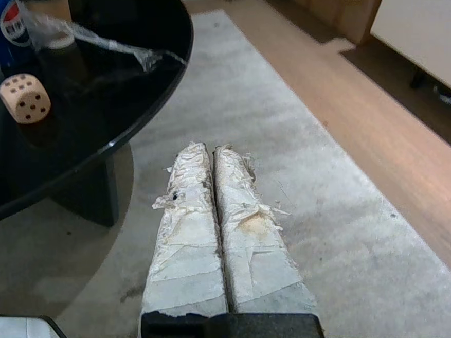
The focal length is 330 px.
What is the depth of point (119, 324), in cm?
69.6
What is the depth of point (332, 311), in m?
0.696
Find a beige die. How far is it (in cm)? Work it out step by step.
Pixel: (24, 98)
Edge pixels: (12, 75), (39, 121)
Size in pixels = sqrt((39 - 12)^2 + (121 - 75)^2) = 53 px
True size: about 6.9 cm
Distance from the camera = focal length * true size / size in pixels = 330 * 6.9 / 53 = 43.0 cm
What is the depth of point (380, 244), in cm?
79.2
